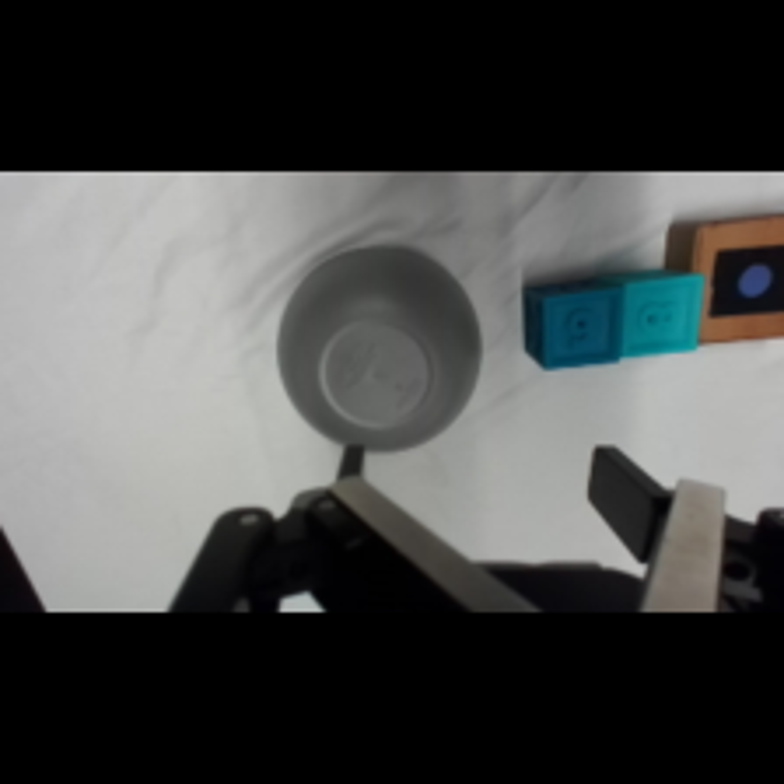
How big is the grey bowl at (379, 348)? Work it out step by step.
Actual size ~ 15.5 cm
Opposite edges: (281, 350), (481, 350)
Apparent size = 481 - 281 = 200 px
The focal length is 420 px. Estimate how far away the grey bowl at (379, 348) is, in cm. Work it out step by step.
Depth = focal length * actual size / apparent size = 420 * 15.5 / 200 = 32.5 cm
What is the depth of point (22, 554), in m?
0.45
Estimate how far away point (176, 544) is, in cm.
44.3
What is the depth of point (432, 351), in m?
0.31
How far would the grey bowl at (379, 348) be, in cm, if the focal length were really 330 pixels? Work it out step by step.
Depth = focal length * actual size / apparent size = 330 * 15.5 / 200 = 25.6 cm
